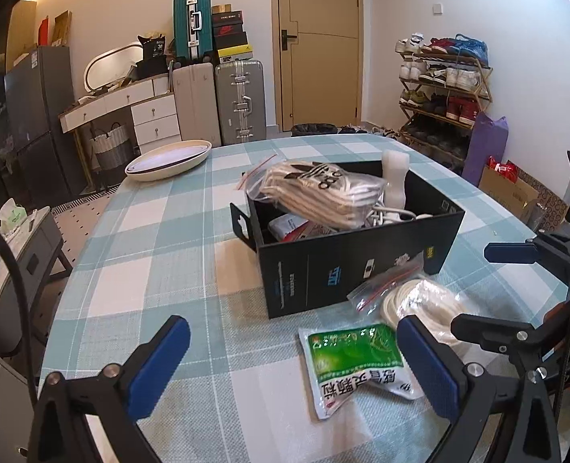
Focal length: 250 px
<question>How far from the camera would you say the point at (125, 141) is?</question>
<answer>Roughly 156.9 centimetres.</answer>
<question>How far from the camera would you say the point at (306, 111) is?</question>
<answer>Roughly 227.4 centimetres.</answer>
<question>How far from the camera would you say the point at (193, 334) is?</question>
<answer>Roughly 17.5 centimetres.</answer>
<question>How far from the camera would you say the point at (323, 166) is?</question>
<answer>Roughly 19.5 centimetres.</answer>
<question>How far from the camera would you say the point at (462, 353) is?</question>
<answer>Roughly 14.1 centimetres.</answer>
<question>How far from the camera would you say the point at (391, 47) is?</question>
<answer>Roughly 164.6 centimetres.</answer>
